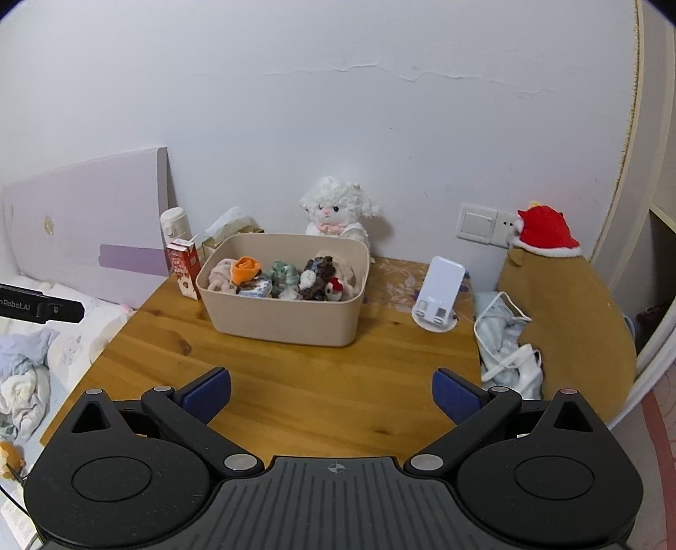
What distance is the beige bin at (279, 321) from the camera at?
Options: 127 cm | 81 cm | 52 cm
52 cm

I'd like to know the distance between the brown plush at (321, 273) and the beige bin at (279, 321).
Options: 3 cm | 8 cm | 11 cm | 5 cm
11 cm

Report the depth difference of the surface at (370, 177) with respect to the wooden table at (296, 380).
Options: 37 cm | 9 cm | 18 cm | 75 cm
18 cm

Depth ordering question: the surface at (220, 191) in front of the surface at (239, 31) relative to the camera?
Options: Yes | No
No

What's the length of the vector from the orange fabric flower at (247, 268) to the wooden table at (296, 380)?
Options: 10 cm | 21 cm
21 cm

depth from camera for the orange fabric flower at (247, 268)
Options: 55 cm | 113 cm | 27 cm
55 cm

